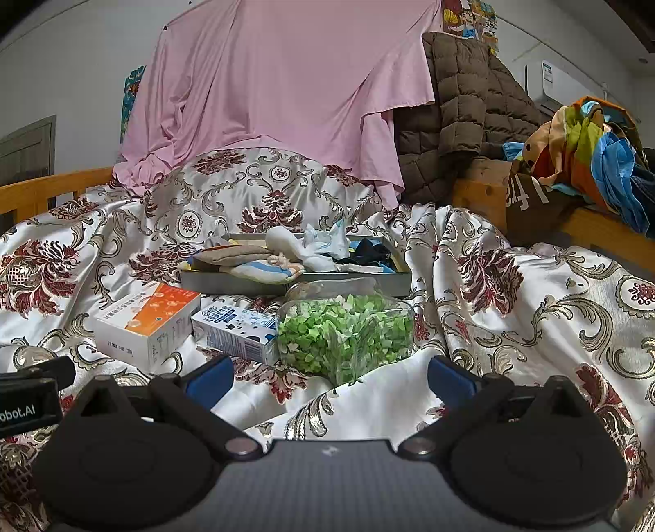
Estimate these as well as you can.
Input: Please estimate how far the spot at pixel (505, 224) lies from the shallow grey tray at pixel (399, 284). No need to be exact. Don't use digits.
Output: thirty-seven centimetres
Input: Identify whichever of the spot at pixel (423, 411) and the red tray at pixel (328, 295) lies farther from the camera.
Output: red tray not found
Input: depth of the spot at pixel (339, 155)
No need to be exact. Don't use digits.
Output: one hundred thirteen centimetres
